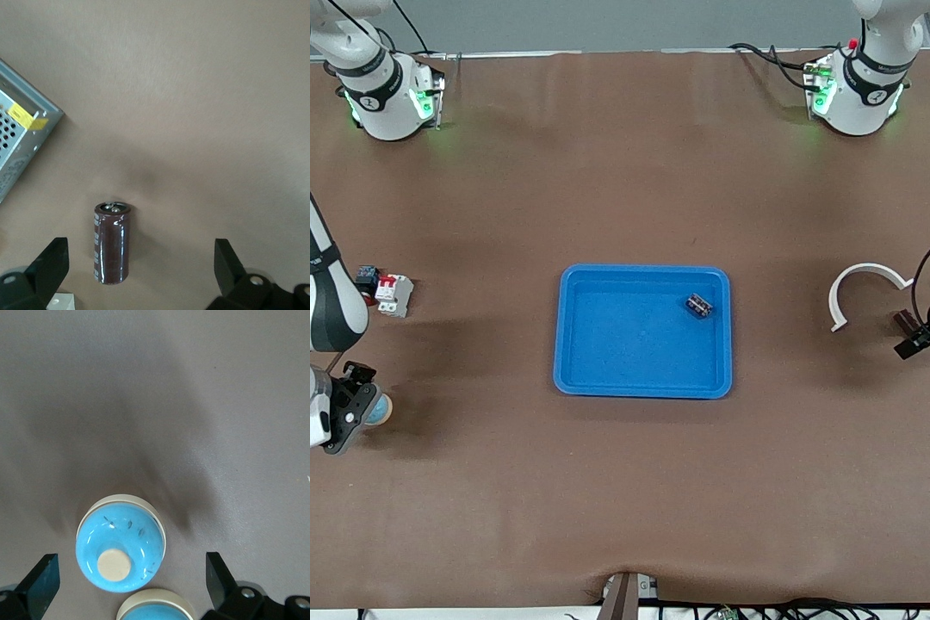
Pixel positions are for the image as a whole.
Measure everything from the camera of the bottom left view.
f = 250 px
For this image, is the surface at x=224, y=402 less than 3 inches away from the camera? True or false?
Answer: false
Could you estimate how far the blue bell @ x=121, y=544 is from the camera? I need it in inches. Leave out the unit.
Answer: 5.7
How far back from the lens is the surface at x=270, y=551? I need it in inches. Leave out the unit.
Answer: 7.3
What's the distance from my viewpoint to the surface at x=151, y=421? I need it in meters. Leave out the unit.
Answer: 0.175
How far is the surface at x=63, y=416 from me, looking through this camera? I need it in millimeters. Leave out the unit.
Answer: 175
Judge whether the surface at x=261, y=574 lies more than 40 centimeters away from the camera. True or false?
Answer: false
